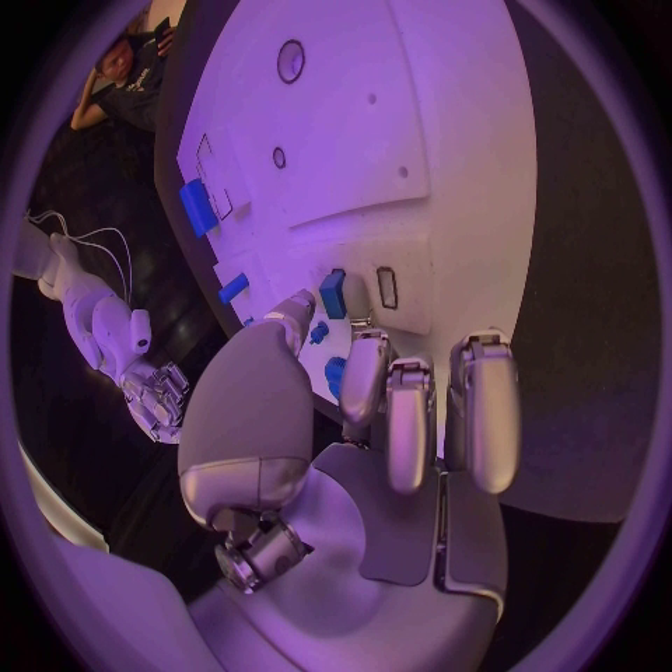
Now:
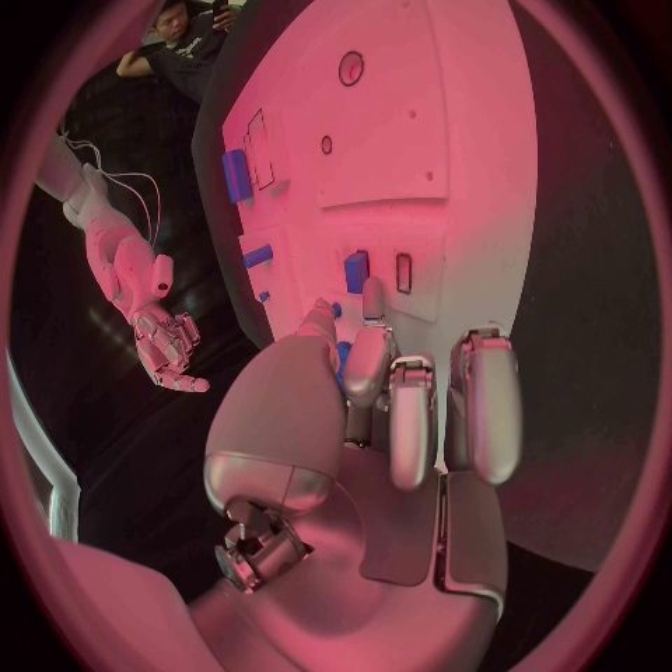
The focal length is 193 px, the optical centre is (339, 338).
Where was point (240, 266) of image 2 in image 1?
[221, 297]
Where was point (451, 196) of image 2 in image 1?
[432, 193]
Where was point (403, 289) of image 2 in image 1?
[389, 304]
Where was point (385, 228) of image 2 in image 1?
[360, 242]
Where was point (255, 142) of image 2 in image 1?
[207, 169]
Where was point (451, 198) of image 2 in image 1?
[433, 195]
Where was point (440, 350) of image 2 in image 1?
[438, 355]
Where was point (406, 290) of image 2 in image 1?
[393, 305]
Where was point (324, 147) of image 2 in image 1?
[277, 161]
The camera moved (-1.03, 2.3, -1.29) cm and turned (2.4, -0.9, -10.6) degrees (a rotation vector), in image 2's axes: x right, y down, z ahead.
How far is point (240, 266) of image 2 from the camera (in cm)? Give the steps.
In image 1: (221, 297)
Lens distortion: too large to triangulate
Depth by eye ~ 41.2 cm
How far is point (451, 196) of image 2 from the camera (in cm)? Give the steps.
In image 1: (432, 193)
Lens distortion: too large to triangulate
Depth by eye ~ 9.1 cm
